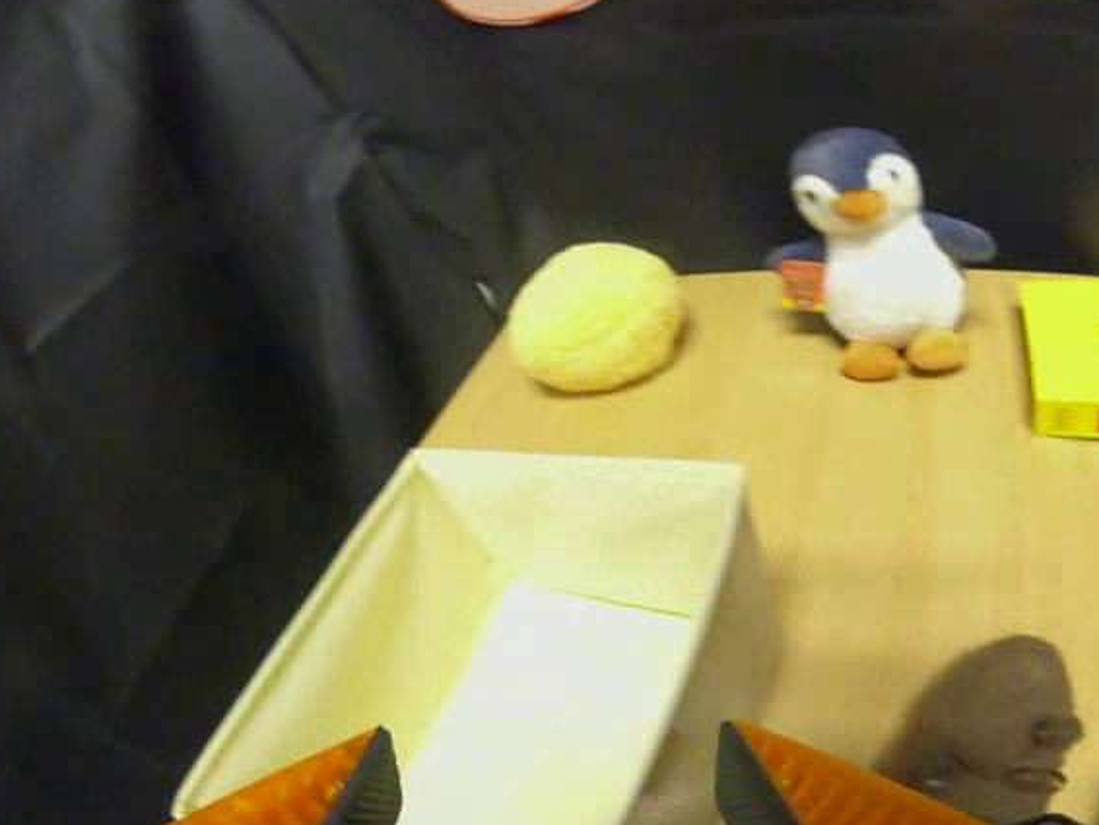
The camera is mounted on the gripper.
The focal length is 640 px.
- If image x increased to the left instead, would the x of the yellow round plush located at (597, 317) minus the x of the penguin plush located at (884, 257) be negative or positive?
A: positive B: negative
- A
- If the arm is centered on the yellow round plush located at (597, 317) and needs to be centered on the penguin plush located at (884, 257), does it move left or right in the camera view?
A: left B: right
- B
